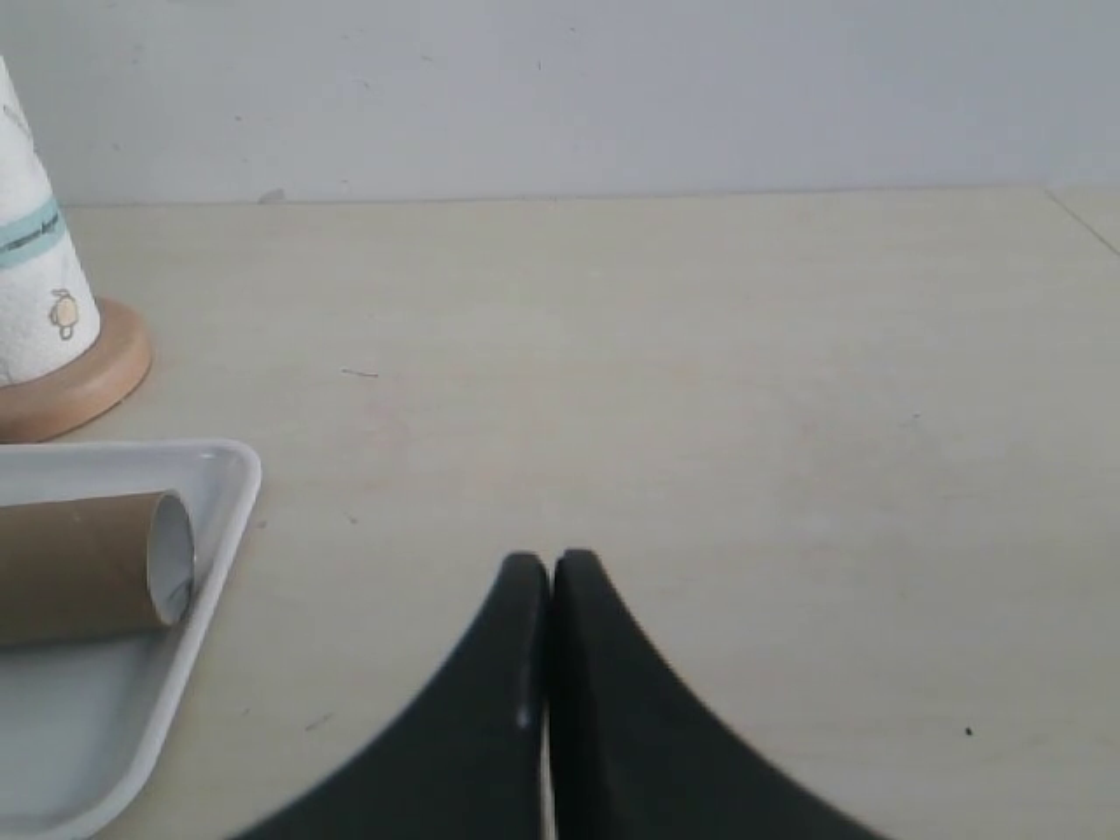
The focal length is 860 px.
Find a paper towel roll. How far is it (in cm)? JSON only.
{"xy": [48, 310], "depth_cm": 43.5}
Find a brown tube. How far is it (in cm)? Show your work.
Position in the image: (91, 567)
Edges: (88, 498), (101, 636)
Span in pixels = √((101 − 88)² + (636 − 498)²) = 139 px
Physical span ≈ 5.0 cm
Distance = focal length × physical span / span in pixels = 860 × 5.0 / 139 = 30.9 cm
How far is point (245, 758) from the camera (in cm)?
29.4
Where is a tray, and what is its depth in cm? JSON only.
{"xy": [88, 709], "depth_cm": 31.0}
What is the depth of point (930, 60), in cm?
61.5
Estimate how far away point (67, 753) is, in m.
0.297
